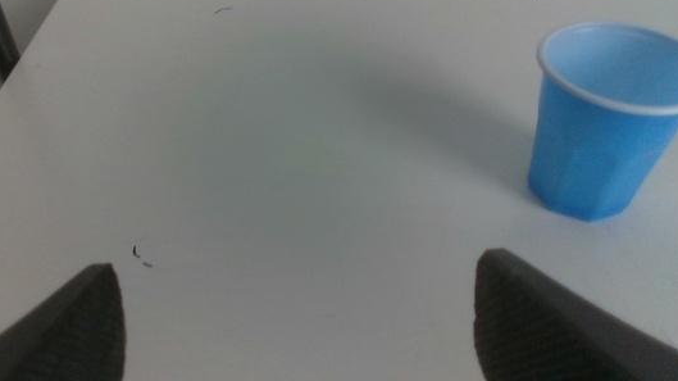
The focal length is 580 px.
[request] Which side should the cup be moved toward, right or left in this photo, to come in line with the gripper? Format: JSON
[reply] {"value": "left"}
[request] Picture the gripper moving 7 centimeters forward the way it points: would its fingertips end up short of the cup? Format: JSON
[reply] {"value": true}
